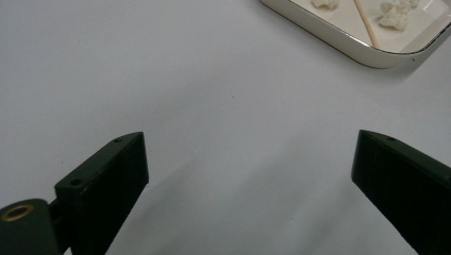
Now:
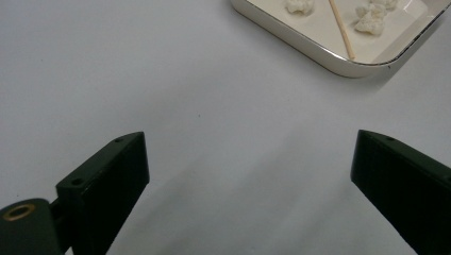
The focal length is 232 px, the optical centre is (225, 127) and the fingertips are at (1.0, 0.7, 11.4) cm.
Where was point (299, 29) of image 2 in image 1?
[325, 21]
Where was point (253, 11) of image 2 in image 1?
[281, 2]
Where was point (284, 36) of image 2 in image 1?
[312, 27]
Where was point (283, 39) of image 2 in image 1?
[310, 30]
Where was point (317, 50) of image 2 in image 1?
[343, 38]
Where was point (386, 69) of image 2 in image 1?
[411, 61]
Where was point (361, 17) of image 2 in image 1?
[385, 12]
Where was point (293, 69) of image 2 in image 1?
[319, 58]
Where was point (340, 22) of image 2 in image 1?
[364, 17]
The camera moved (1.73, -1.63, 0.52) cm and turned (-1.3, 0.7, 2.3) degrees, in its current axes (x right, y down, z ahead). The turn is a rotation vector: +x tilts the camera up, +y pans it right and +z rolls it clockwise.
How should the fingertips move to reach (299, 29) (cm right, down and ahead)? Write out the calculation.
In image 1: (325, 21)
Lens distortion: small
With the camera's turn undone = (325, 21) rotated by (1.3, -0.7, -2.3) degrees = (318, 11)
Disparity in x = 318 - 299 = 19 px
Pixels from centre = 318 - 225 = 93 px
Depth = (focal length × move right - pixels from centre × move ahead) / disparity = (232 × 1.73 - 93 × 0.52) / 19 = (401.36 - 48.36) / 19 = 353 / 19 = 18.6 cm
Right of the camera ≈ 6.0 cm
Down from the camera ≈ -8.0 cm
Offset = (right, down, depth) - fingertips = (6.0, -8.0, 18.6) - (1.0, 0.7, 11.4) = (5.0, -8.7, 7.2) cm
Between the fingers? no
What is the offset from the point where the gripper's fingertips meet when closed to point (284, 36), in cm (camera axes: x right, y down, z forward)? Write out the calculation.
In image 1: (312, 27)
Lens distortion: small
With the camera's turn undone = (312, 27) rotated by (1.3, -0.7, -2.3) degrees = (305, 18)
Disparity in x = 305 - 284 = 21 px
Pixels from centre = 305 - 225 = 80 px
Depth = (focal length × move right - pixels from centre × move ahead) / disparity = (232 × 1.73 - 80 × 0.52) / 21 = (401.36 - 41.6) / 21 = 359.76 / 21 = 17.1 cm
Right of the camera = (x - centre x) × depth / focal length = (284 - 225) × 17.1 / 232 = 4.3 cm
Down from the camera = (y - centre y) × depth / focal length = (36 - 127) × 17.1 / 232 = -6.7 cm
Offset = (right, down, depth) - fingertips = (4.3, -6.7, 17.1) - (1.0, 0.7, 11.4) = (3.3, -7.4, 5.7) cm
Between the fingers? no
